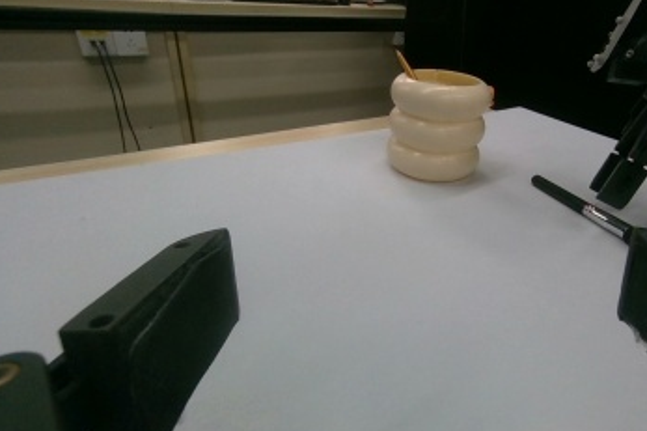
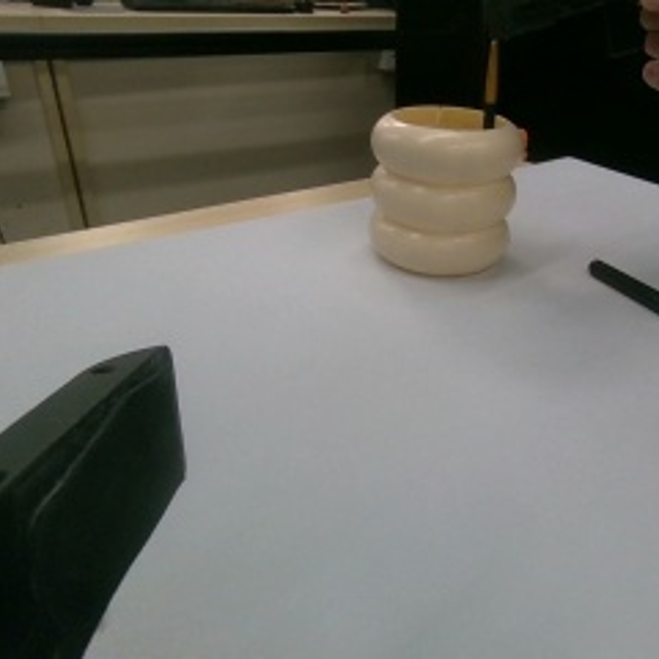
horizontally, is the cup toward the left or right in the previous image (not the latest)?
right
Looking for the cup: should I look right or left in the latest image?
right
